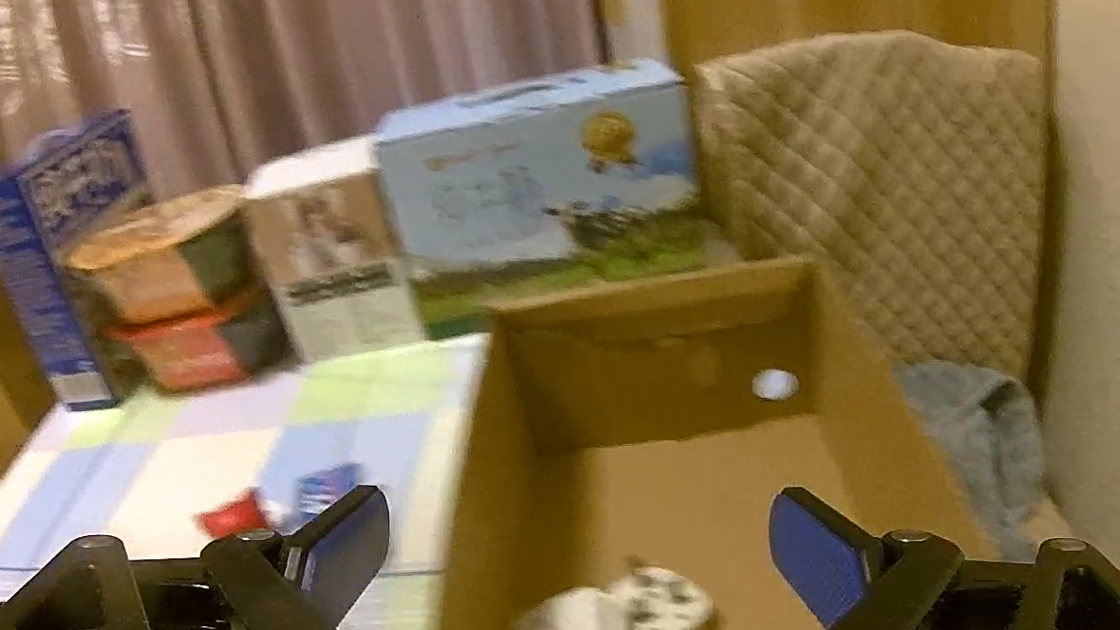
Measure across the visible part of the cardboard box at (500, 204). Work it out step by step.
Real span ≈ 26.3 cm
Edge pixels: (397, 229), (693, 159)
Span in the image = √((693 − 397)² + (229 − 159)²) = 304 px
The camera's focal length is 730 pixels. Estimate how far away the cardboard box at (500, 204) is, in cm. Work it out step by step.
Depth = focal length × real span / span in the image = 730 × 26.3 / 304 = 63.2 cm
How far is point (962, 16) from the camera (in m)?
0.68
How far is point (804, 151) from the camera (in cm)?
70.6
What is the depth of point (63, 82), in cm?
137.5
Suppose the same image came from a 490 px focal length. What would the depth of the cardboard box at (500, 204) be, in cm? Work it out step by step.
Depth = focal length × real span / span in the image = 490 × 26.3 / 304 = 42.4 cm
